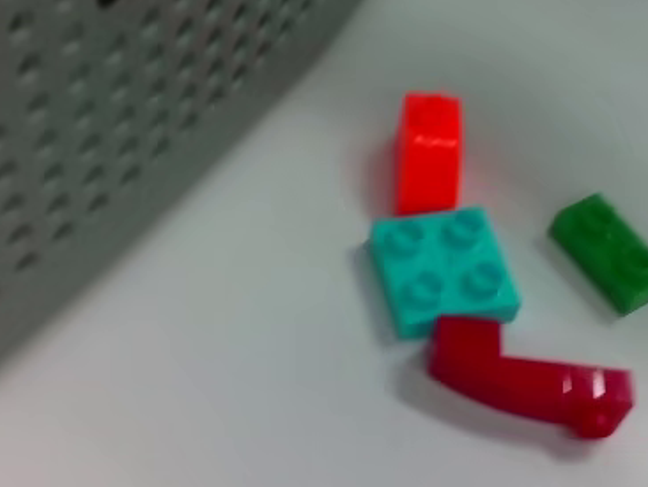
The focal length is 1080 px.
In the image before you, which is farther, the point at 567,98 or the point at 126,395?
the point at 567,98

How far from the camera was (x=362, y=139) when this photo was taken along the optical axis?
30.3cm

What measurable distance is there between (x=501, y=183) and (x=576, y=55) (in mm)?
59

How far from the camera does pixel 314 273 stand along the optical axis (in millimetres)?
277

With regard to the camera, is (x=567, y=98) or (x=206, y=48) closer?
(x=206, y=48)

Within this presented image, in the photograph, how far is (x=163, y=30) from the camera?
21.9cm

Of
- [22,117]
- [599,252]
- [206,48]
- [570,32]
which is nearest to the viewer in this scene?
[22,117]

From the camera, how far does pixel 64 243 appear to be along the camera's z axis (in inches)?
9.25

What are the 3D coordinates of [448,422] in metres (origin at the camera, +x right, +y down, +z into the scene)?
(0.030, 0.042, 0.257)

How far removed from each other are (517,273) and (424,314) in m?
0.035

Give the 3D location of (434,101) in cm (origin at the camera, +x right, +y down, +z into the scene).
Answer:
(3.0, -3.8, 29.0)

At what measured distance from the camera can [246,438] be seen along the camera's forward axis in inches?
9.86

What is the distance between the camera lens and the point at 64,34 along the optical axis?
19.2 cm

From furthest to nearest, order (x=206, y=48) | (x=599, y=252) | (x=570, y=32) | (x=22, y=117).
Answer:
(x=570, y=32), (x=599, y=252), (x=206, y=48), (x=22, y=117)

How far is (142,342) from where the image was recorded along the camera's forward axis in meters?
0.262

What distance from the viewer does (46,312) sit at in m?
0.249

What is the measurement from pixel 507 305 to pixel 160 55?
4.12 inches

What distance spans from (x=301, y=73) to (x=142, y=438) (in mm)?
118

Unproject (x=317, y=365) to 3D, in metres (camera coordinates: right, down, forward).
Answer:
(-0.001, 0.029, 0.262)

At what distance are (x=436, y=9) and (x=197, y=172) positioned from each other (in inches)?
4.17

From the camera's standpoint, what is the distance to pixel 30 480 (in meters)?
0.241

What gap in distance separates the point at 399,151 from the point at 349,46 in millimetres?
50
